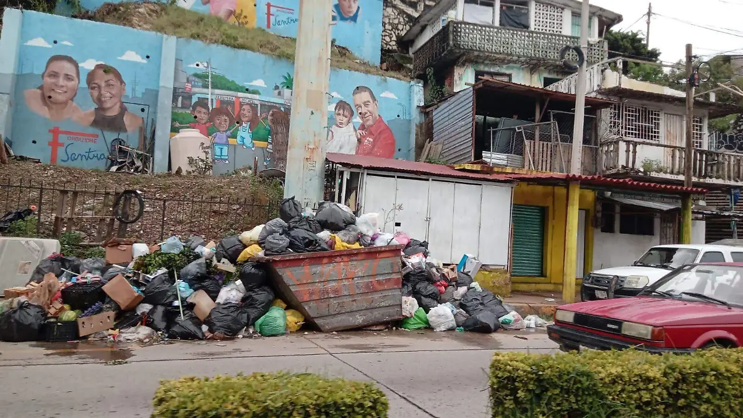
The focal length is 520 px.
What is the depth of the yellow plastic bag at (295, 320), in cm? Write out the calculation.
Endpoints: (294, 309), (294, 332)
Physical size ~ 34.8 cm
Size in the image = 332 - 309 = 23 px
Depth = focal length * physical size / size in the image = 520 * 34.8 / 23 = 786.8 cm
